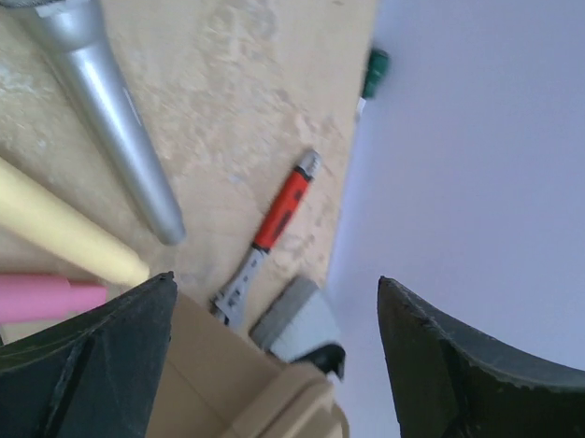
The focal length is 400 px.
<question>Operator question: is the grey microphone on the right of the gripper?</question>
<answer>No.</answer>
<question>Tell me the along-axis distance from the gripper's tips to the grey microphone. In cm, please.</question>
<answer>12.3 cm.</answer>
